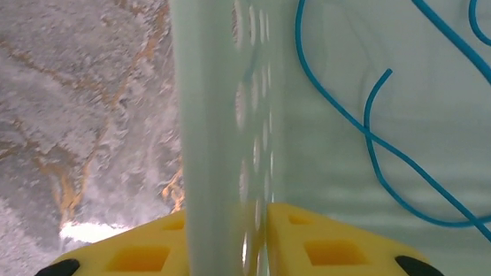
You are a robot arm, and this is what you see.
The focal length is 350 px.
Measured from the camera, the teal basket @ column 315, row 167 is 5 in away.
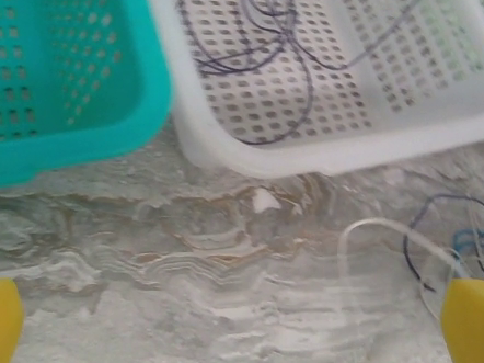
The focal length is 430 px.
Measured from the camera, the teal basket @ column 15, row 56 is 11 in away.
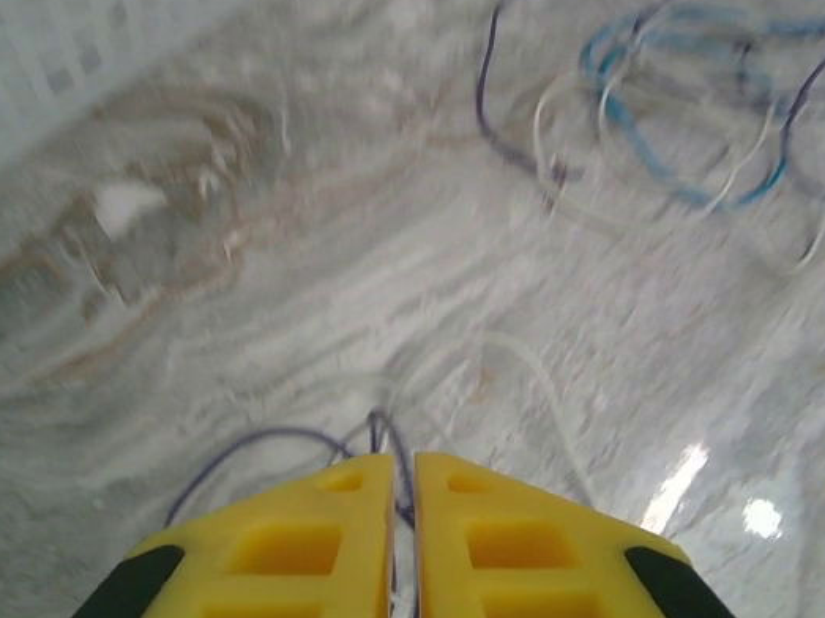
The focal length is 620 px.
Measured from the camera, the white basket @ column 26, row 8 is 5 in away.
